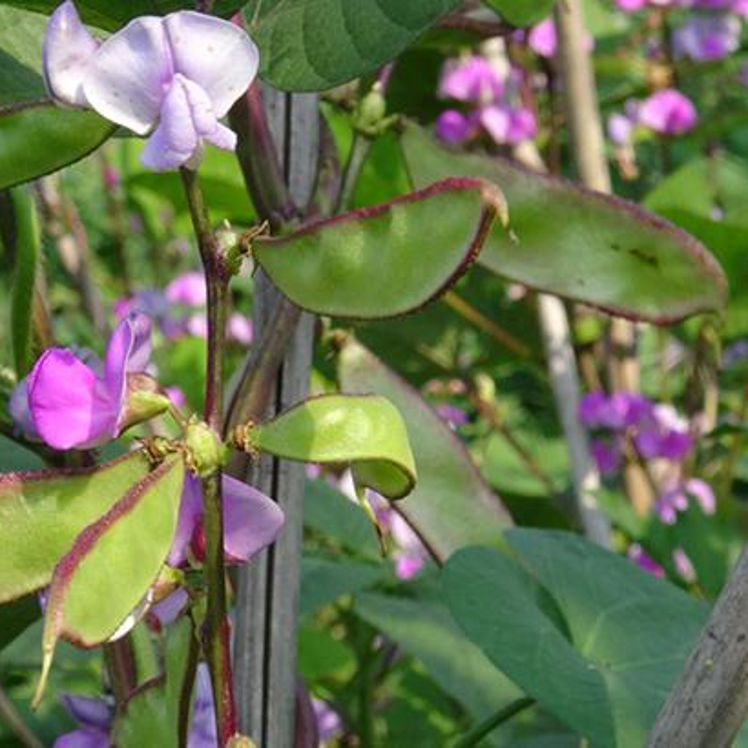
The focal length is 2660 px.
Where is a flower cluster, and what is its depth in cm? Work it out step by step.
Location: (646, 444)
Edge pixels: (590, 393), (712, 511)
Size in the image = √((712 − 590)² + (511 − 393)²) = 170 px
Physical size ≈ 5.9 cm
Depth = focal length × physical size / size in the image = 2660 × 5.9 / 170 = 92.3 cm
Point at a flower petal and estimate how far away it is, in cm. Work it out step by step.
Location: (132, 75)
Edge pixels: (119, 123), (146, 17)
Size in the image = √((146 − 119)² + (123 − 17)²) = 109 px
Physical size ≈ 1.6 cm
Depth = focal length × physical size / size in the image = 2660 × 1.6 / 109 = 39.0 cm
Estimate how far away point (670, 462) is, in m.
0.949
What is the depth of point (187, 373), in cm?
107.0
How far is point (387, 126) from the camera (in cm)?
50.0
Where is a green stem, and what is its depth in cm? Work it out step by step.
Location: (214, 480)
Edge pixels: (192, 174), (225, 743)
Size in the image = √((225 − 192)² + (743 − 174)²) = 570 px
Physical size ≈ 8.6 cm
Depth = focal length × physical size / size in the image = 2660 × 8.6 / 570 = 40.1 cm
